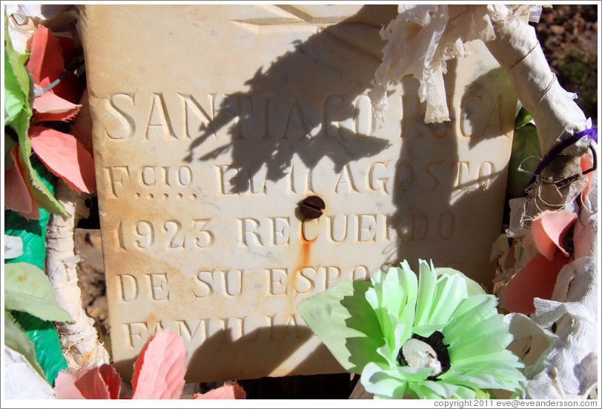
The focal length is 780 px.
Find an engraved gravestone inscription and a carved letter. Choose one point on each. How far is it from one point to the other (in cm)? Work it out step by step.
Engraved gravestone inscription: pixel (257, 167), depth ≈ 48.7 cm
Carved letter: pixel (159, 118), depth ≈ 47.0 cm
Gap across the image ≈ 6.4 cm
Depth gap = 48.7 − 47.0 = 1.7 cm
Total distance = √(gap across the image² + depth gap²) = √(6.4² + 1.7²) = 6.6 cm
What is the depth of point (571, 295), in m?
0.437
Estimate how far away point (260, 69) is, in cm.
46.7
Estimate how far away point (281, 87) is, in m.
0.473
